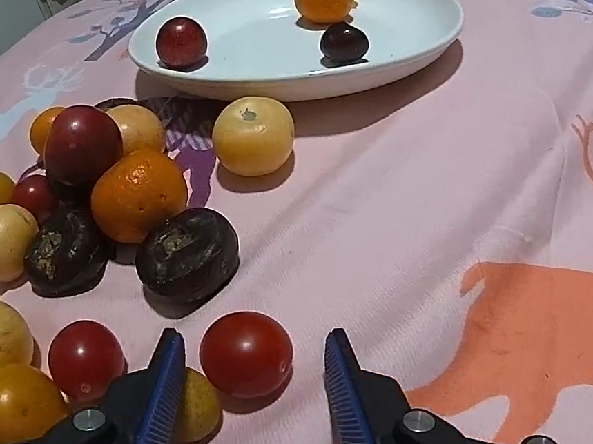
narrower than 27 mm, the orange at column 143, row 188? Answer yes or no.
No.
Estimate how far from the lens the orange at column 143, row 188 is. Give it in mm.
178 mm.
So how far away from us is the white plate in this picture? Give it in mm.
312 mm.
